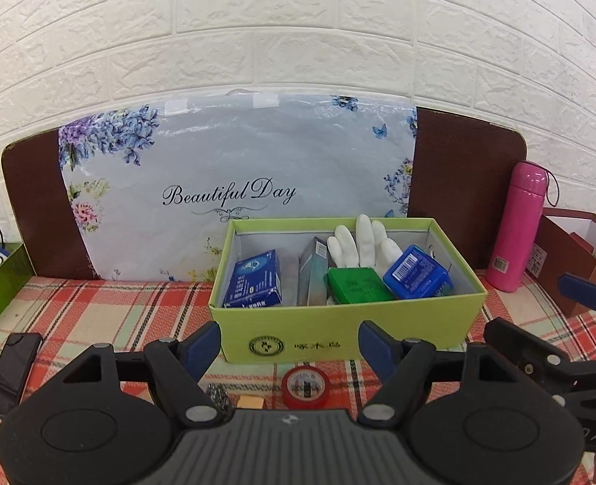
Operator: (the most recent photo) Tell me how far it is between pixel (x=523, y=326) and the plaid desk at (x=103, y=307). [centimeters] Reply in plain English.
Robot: That's roughly 60.9 centimetres.
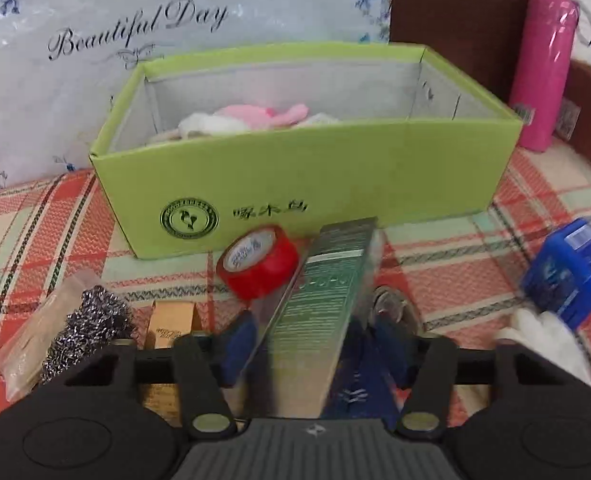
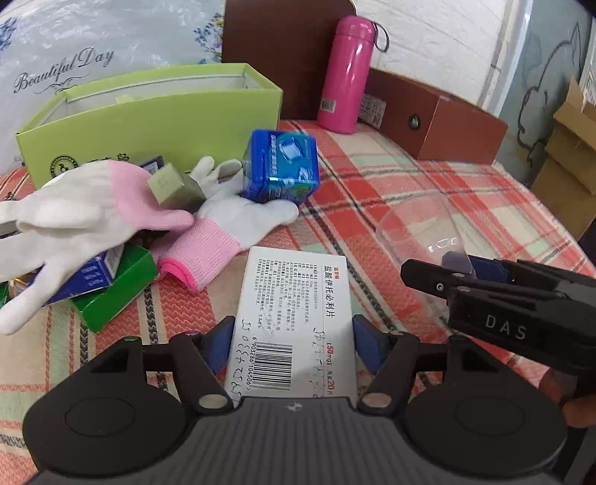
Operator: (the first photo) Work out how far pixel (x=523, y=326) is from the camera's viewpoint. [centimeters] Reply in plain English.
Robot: I'd say 32.9 centimetres.
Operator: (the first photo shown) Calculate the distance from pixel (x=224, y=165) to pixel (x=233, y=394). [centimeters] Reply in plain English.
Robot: My estimate is 26.4 centimetres.
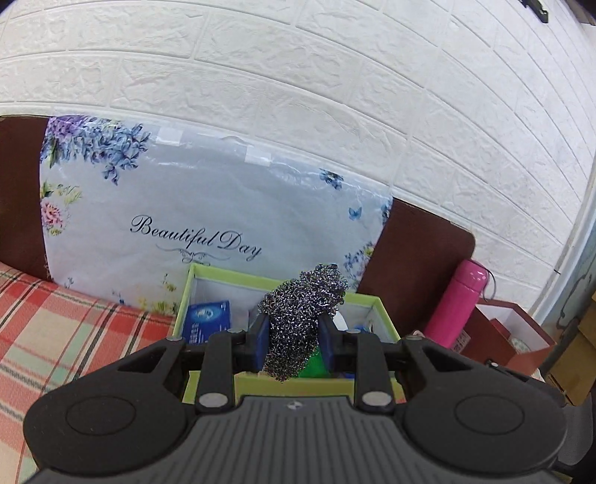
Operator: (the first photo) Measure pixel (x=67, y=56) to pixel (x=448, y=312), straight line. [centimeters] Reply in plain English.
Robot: About 58.3 centimetres, straight-line.
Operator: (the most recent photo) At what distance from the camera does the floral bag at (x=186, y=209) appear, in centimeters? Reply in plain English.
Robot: The camera is 31.6 centimetres from the floral bag at (x=186, y=209).
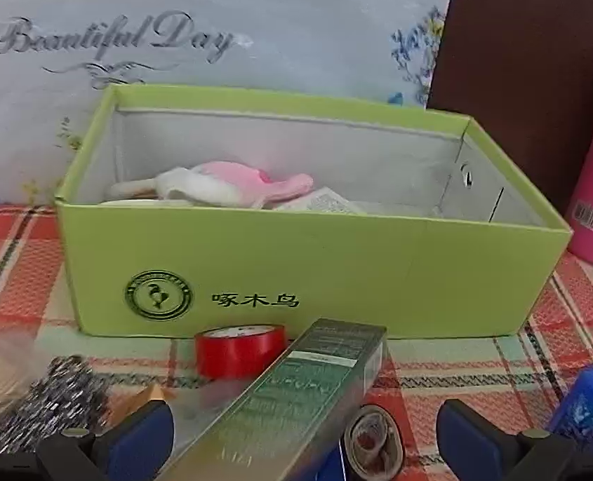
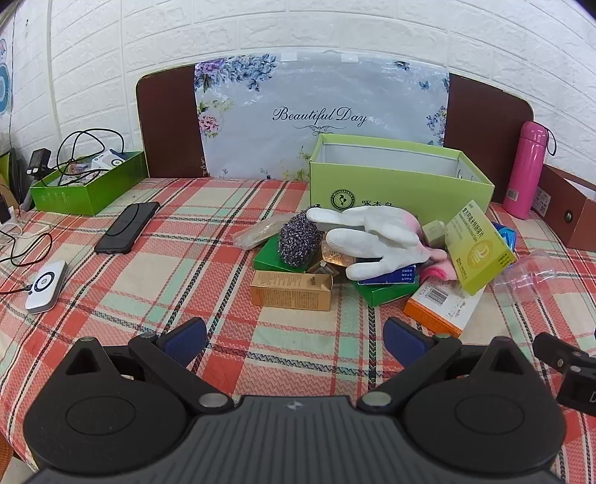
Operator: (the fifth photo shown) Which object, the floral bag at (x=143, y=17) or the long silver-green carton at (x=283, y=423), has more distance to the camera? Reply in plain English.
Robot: The farther one is the floral bag.
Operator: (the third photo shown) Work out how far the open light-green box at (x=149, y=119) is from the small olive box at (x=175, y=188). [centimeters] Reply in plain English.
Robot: Looks like 10.0 centimetres.
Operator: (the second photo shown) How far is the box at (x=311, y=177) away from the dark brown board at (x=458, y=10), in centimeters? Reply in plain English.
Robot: Close to 27.4 centimetres.
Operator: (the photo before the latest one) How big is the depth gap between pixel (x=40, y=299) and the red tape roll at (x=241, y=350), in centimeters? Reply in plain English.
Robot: Approximately 4.7 centimetres.
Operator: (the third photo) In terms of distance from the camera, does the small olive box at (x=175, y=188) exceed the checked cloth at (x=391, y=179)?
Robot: no
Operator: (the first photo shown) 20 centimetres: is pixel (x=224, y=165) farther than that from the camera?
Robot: yes
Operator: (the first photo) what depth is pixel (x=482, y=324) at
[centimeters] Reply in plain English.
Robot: The depth is 34.1 centimetres.
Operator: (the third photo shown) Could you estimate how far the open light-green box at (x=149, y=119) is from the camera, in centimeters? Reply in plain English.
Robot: It's about 21.3 centimetres away.
